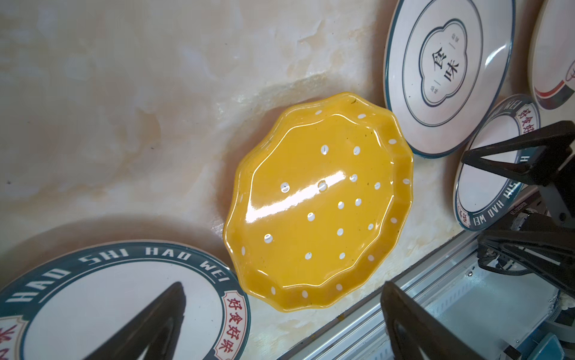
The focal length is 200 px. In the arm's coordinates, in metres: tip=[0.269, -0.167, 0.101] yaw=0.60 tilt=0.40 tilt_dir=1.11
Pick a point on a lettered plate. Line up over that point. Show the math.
Lettered plate: pixel (450, 39)
Spot straight below the gripper: (246, 214)
Error right in the picture ~ 0.224 m
Error up in the picture ~ 0.146 m
Picture right, in the arm's axes = (cos(yaw), sin(yaw)) = (cos(0.60), sin(0.60)) = (0.825, 0.565)
Picture up, in the arm's axes = (-sin(yaw), cos(yaw)) = (-0.565, 0.825)
Move = error right * picture right + error up * picture up = 0.224 * (0.825, 0.565) + 0.146 * (-0.565, 0.825) = (0.102, 0.247) m
Goal = tip + move = (0.269, -0.167) + (0.102, 0.247) = (0.371, 0.080) m
Length of the move = sqrt(0.102**2 + 0.247**2) = 0.267 m
Lined up before moving (within 0.02 m)? 0.267 >= 0.02, so no
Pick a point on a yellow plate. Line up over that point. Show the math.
Yellow plate: pixel (324, 194)
Spot straight below the gripper: (246, 214)
Error right in the picture ~ 0.078 m
Error up in the picture ~ 0.006 m
Picture right, in the arm's axes = (cos(yaw), sin(yaw)) = (cos(0.60), sin(0.60)) = (0.825, 0.565)
Picture up, in the arm's axes = (-sin(yaw), cos(yaw)) = (-0.565, 0.825)
Move = error right * picture right + error up * picture up = 0.078 * (0.825, 0.565) + 0.006 * (-0.565, 0.825) = (0.061, 0.049) m
Goal = tip + move = (0.269, -0.167) + (0.061, 0.049) = (0.330, -0.118) m
Length of the move = sqrt(0.061**2 + 0.049**2) = 0.078 m
Lined up before moving (within 0.02 m)? 0.078 >= 0.02, so no
